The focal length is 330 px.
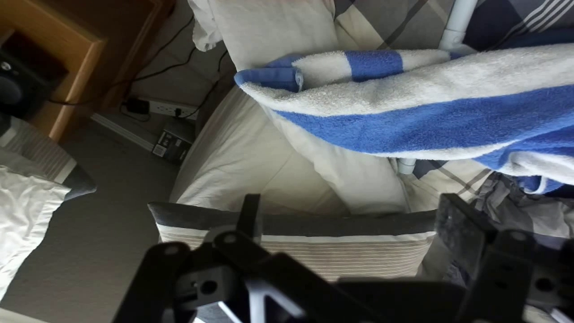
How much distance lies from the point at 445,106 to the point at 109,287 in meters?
0.829

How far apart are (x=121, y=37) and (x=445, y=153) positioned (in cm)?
86.7

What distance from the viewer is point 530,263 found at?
0.093 m

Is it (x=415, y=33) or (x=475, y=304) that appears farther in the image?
(x=415, y=33)

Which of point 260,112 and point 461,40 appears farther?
point 260,112

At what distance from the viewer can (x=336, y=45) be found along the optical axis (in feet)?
1.458

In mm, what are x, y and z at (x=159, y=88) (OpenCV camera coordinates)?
(-478, -281, 1221)

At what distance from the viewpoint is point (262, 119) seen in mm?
573

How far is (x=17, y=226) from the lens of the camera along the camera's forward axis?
35.4 cm

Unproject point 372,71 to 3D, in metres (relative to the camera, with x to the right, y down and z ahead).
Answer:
(0.112, -0.124, 0.440)

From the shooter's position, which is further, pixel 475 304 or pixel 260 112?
pixel 260 112

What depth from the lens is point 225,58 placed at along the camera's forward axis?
1.099 meters

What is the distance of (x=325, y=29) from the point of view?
1.436ft

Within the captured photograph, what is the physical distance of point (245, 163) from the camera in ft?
1.970

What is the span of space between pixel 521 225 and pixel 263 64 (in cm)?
50.8

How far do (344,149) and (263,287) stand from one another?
1.395 feet

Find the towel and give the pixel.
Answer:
(425,123)

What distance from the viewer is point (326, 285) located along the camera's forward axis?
0.278 ft
